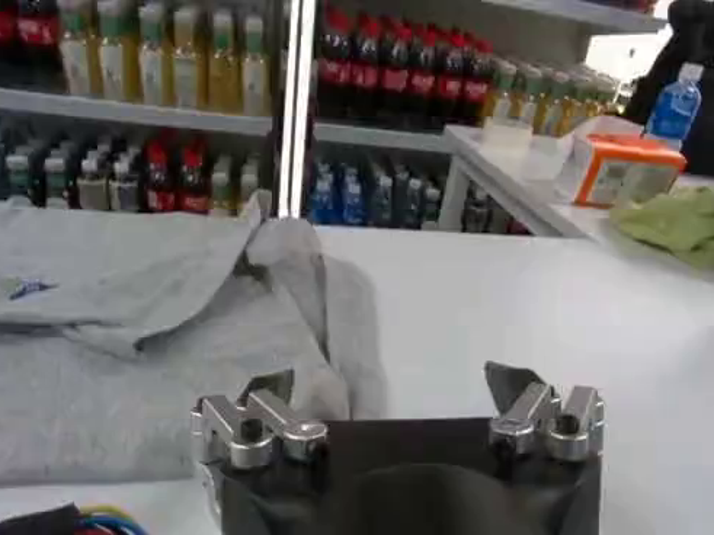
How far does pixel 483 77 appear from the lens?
1.200 m

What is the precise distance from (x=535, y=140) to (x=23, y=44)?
3.592 ft

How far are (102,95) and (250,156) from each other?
37.4cm

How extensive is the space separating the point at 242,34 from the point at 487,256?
891 mm

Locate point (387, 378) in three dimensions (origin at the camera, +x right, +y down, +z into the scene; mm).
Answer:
(19, 68, 295)

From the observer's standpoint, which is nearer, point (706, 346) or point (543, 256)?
point (706, 346)

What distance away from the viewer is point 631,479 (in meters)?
0.249

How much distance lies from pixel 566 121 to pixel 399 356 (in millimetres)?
1188

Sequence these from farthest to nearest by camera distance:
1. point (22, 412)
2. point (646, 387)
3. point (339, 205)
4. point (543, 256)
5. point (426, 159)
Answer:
1. point (426, 159)
2. point (339, 205)
3. point (543, 256)
4. point (646, 387)
5. point (22, 412)

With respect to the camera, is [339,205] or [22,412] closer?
[22,412]

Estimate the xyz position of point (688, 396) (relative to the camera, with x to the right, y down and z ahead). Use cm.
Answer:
(23.1, 8.9, 31.8)

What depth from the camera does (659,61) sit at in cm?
101.2

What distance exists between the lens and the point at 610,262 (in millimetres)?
509

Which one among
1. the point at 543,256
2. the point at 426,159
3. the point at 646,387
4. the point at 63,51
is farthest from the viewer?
the point at 426,159

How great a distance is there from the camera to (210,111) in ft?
3.719

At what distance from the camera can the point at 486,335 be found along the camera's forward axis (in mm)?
352

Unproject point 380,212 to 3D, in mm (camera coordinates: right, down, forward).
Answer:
(64, -145, 1287)

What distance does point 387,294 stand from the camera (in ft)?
1.261

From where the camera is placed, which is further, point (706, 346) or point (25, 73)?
point (25, 73)

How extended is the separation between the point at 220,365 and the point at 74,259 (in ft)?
0.544

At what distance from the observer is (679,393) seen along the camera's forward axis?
1.051ft

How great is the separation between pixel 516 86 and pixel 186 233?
106.1cm

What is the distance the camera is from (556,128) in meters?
1.276
